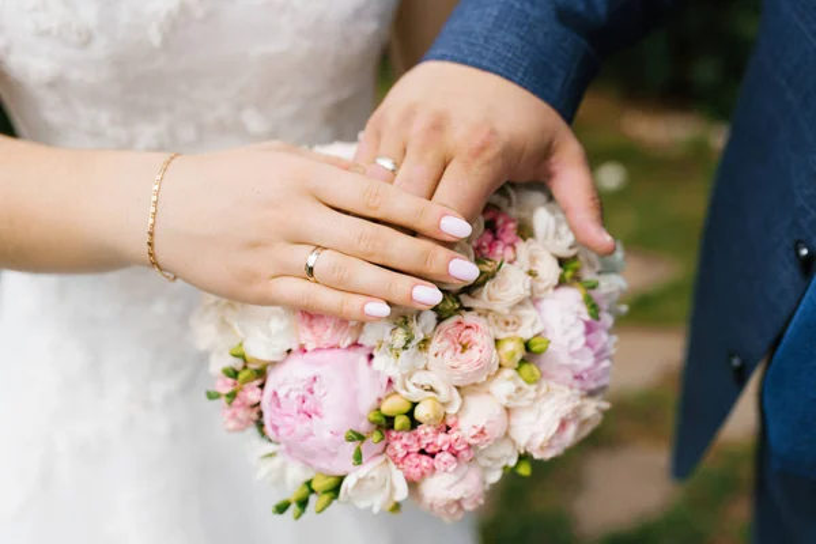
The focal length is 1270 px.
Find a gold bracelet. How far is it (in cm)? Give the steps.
Location: (154, 219)
Edge pixels: (154, 269), (167, 157)
Apparent span = sqrt((167 - 154)^2 + (269 - 157)^2) = 113 px
Real span ≈ 6.1 cm
Distance from the camera = focal length * real span / apparent span = 1270 * 6.1 / 113 = 68.6 cm
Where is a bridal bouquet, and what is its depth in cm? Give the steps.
Location: (426, 373)
Edge pixels: (230, 430), (622, 308)
Apparent span = sqrt((622 - 230)^2 + (430 - 308)^2) = 411 px
Real span ≈ 22.1 cm
Distance from the camera = focal length * real span / apparent span = 1270 * 22.1 / 411 = 68.3 cm
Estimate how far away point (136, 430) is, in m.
0.826
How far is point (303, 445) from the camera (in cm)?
67.3
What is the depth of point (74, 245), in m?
0.701
